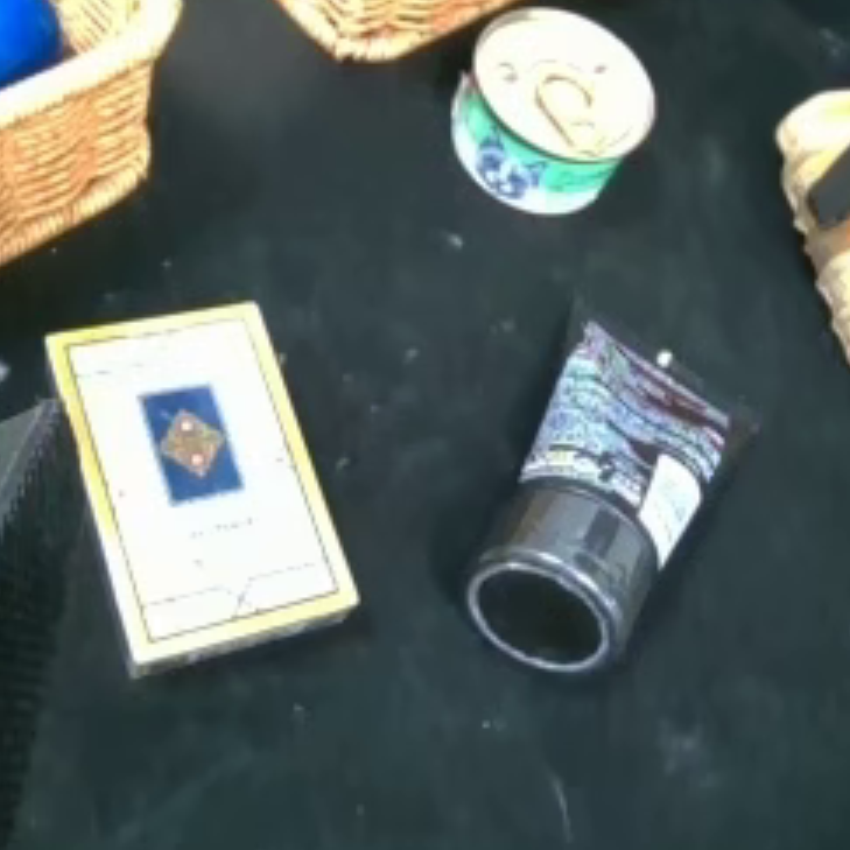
<question>Width of the tin can @ [554, 92] please. [centimeters] Round it. Number only.</question>
<answer>6</answer>
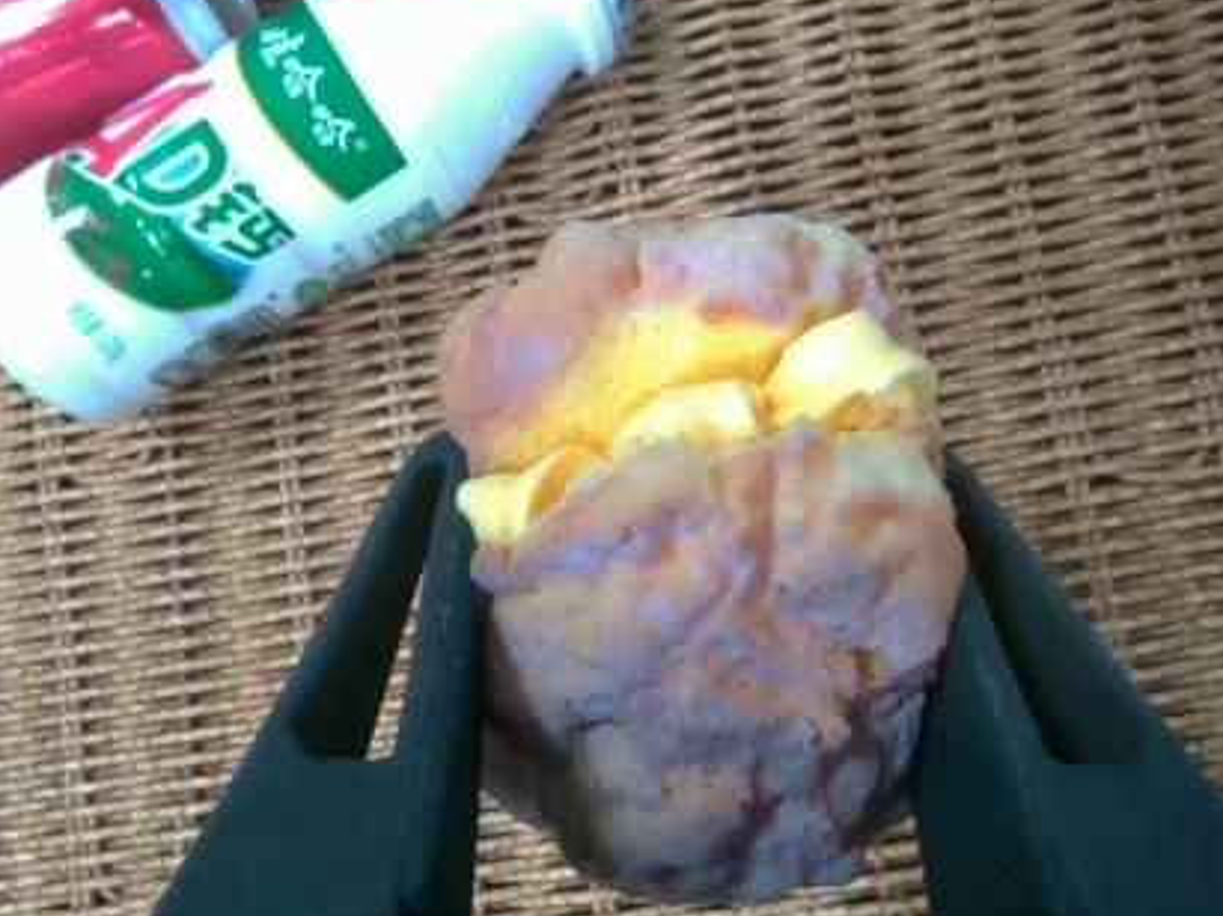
<question>Width of the ridged orange-and-cream bread roll please. [centimeters] Round it. Number only.</question>
<answer>5</answer>
